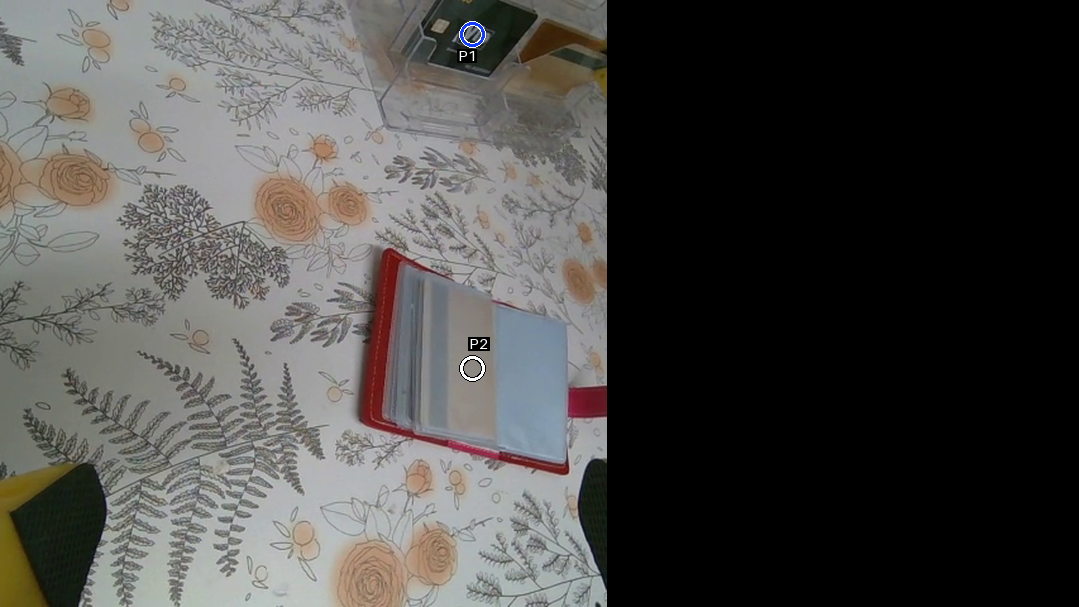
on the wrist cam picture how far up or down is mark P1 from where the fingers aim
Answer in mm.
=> up: 92 millimetres
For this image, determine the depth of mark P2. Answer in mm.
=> 291 millimetres
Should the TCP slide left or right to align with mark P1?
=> right
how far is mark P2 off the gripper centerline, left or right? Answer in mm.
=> right: 81 millimetres
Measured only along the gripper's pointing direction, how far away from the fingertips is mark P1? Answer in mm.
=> 311 millimetres
